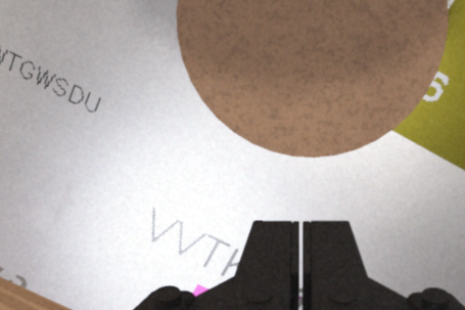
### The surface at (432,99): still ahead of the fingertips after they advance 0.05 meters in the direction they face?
Yes

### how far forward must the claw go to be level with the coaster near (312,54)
104 millimeters.

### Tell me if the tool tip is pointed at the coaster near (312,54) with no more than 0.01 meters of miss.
No

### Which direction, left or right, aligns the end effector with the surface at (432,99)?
Easy: right.

